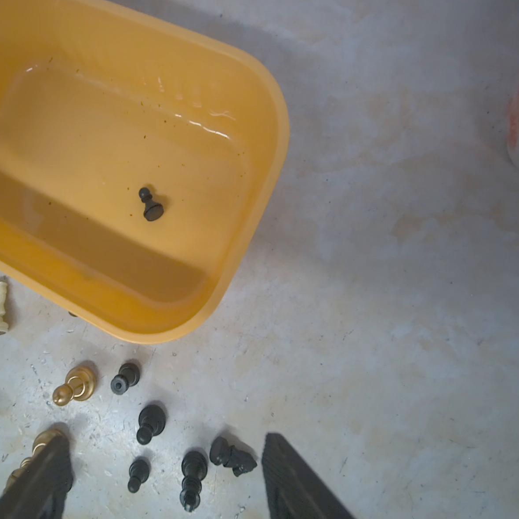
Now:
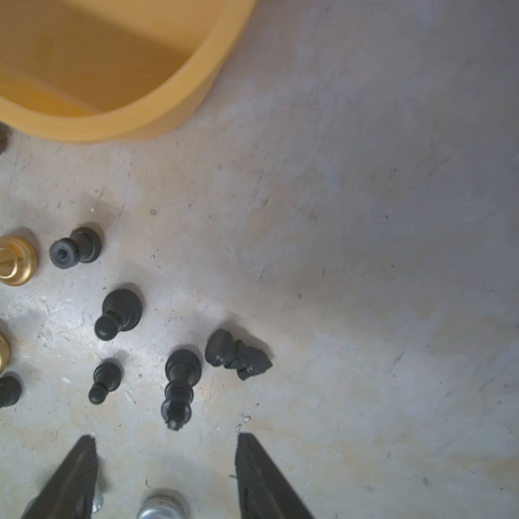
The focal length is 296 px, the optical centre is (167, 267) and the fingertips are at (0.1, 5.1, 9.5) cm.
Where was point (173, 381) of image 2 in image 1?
[187, 476]
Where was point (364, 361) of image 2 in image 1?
[321, 463]
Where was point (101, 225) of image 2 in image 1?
[140, 361]
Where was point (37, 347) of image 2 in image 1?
[88, 446]
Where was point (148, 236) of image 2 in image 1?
[171, 369]
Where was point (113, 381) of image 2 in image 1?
[144, 475]
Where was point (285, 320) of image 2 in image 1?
[264, 431]
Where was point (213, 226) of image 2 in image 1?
[212, 365]
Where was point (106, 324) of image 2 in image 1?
[144, 434]
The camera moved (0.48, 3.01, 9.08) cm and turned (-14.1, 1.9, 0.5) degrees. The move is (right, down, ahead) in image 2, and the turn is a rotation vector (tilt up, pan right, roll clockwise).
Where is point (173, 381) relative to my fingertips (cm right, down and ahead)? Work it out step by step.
In image 1: (187, 476)
Lens distortion: small
Without the rotation = (187, 476) rotated by (14.1, -1.9, -0.5) degrees = (177, 381)
Shift in x = 177 − 173 = 4 px, too small to triangulate
Depth by eye ≈ 13.6 cm
Right of the camera ≈ 0.3 cm
Down from the camera ≈ 4.9 cm
From the fingertips = (right, down, depth) − fingertips = (0.3, 4.9, 13.6) − (0.1, 5.1, 9.5) = (0.2, -0.2, 4.1) cm
Between the fingers? no
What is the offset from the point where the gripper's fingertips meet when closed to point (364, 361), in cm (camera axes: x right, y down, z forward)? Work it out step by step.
In image 1: (321, 463)
Lens distortion: small
Without the rotation = (321, 463) rotated by (14.1, -1.9, -0.5) degrees = (293, 368)
Shift in x = 293 − 364 = -71 px
Pixels from centre = 293 − 167 = 126 px
Depth = (focal length × move right − pixels from centre × move ahead) ÷ shift = (296 × 0.48 − 126 × 9.08) ÷ (-71) = (142.08 − 1144.08) ÷ (-71) = -1002 ÷ (-71) = 14.1 cm
Right of the camera ≈ 9.4 cm
Down from the camera ≈ 4.1 cm
From the fingertips = (right, down, depth) − fingertips = (9.4, 4.1, 14.1) − (0.1, 5.1, 9.5) = (9.3, -1.0, 4.6) cm
Between the fingers? no
